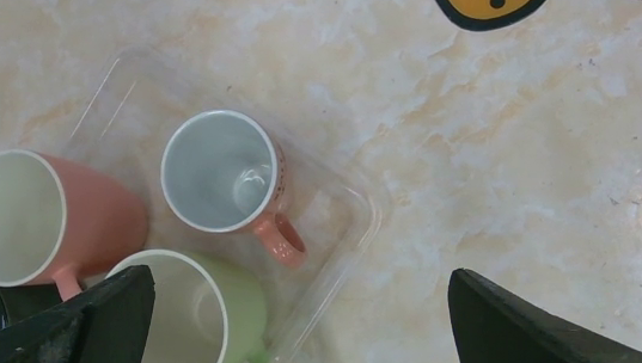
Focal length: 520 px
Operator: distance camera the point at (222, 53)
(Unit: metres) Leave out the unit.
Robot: 0.393
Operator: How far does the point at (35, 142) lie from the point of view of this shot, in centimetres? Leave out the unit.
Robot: 42.0
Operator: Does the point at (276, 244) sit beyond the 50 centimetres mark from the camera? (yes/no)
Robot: no
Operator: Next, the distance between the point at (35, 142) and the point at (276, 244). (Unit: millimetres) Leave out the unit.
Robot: 260
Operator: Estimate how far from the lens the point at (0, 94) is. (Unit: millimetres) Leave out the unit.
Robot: 436
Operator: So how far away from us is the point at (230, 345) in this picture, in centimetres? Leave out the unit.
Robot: 25.9
